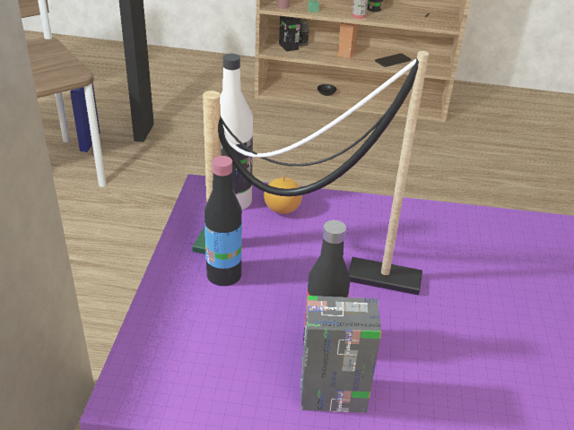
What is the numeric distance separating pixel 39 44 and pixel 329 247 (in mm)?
2044

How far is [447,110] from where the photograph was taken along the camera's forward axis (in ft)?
10.724

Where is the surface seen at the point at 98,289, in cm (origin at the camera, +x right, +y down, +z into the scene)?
(-60.6, 24.0, 220.7)

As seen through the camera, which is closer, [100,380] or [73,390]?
[100,380]

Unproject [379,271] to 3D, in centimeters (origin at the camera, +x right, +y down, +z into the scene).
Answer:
(15.9, 9.8, 118.0)

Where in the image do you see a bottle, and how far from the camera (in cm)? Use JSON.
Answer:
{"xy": [223, 227], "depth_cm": 108.0}

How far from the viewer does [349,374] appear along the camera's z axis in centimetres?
91.6

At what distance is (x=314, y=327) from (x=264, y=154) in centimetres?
33.8

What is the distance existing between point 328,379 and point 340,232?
198 millimetres

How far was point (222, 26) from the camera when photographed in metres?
3.587

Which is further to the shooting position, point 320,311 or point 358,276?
point 358,276

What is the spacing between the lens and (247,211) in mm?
1325

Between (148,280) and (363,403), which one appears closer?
(363,403)

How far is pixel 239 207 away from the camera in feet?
3.580

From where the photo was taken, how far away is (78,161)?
9.152ft

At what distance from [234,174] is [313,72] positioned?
222.1cm

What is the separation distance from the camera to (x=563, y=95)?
344.8cm

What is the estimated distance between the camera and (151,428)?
3.051ft
